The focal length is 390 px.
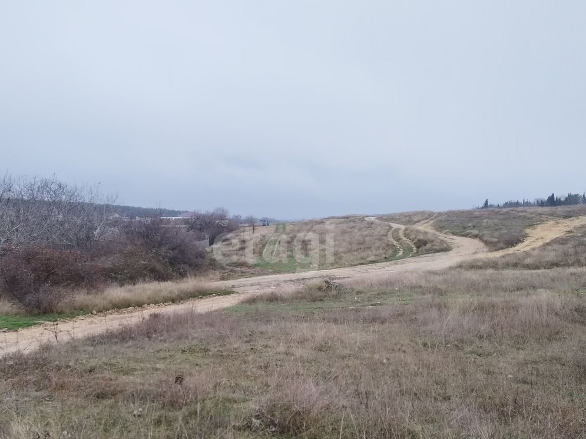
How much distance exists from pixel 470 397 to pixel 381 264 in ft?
86.2

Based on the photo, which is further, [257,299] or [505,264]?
[505,264]

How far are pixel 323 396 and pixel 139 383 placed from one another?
277 centimetres

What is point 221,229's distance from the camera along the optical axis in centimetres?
5634

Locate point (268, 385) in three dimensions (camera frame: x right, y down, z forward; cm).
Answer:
(-36, 238, 558)

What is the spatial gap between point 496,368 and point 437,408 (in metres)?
2.38

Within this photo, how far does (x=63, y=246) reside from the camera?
25814mm

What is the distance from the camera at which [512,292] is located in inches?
552

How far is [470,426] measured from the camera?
163 inches

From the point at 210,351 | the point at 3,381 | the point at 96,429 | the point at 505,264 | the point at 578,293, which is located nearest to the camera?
the point at 96,429

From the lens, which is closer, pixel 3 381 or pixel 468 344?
pixel 3 381

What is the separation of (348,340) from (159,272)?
1902 centimetres

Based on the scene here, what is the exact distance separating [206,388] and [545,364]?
218 inches

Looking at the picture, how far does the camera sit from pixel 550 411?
4606mm

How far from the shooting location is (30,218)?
82.1 feet

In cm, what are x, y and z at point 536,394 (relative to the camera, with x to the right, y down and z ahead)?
(312, 226, 519)

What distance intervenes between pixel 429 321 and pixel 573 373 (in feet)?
12.4

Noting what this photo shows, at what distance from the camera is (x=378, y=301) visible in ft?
46.6

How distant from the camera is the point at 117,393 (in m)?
5.25

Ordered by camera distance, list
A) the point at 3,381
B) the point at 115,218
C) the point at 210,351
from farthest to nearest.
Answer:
the point at 115,218
the point at 210,351
the point at 3,381

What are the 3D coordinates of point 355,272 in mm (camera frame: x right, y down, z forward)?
(4243, 3641, 27196)

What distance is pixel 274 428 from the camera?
13.7ft

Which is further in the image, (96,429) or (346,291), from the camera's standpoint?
(346,291)
